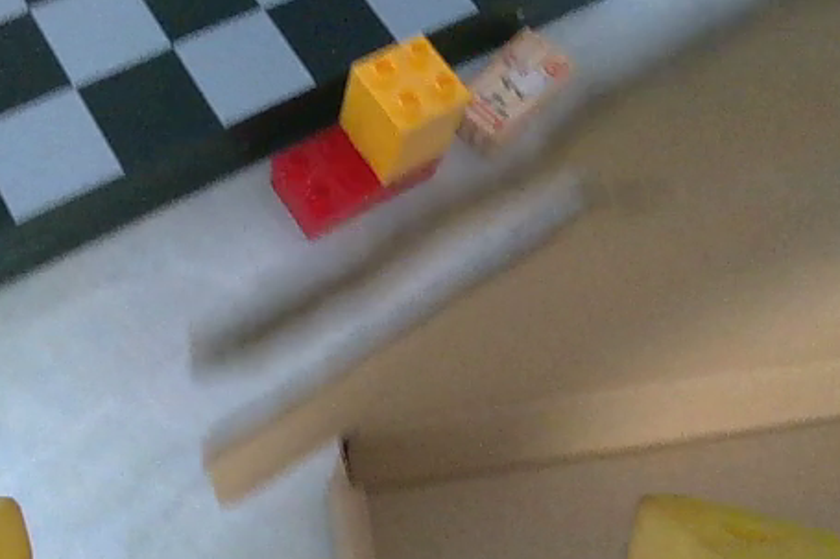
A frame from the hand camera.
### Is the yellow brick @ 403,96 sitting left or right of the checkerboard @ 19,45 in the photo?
Right.

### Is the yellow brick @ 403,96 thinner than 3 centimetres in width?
Nope.

